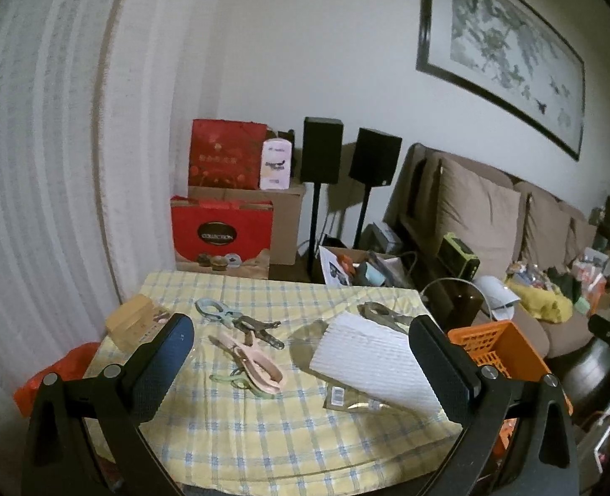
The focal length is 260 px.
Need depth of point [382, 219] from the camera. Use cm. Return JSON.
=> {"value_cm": 127}
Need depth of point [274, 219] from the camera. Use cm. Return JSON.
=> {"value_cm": 80}
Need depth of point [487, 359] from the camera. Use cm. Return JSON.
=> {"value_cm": 48}
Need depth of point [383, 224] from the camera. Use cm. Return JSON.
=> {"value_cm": 122}
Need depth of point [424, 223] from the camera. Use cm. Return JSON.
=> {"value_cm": 104}
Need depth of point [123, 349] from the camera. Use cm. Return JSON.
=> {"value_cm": 28}
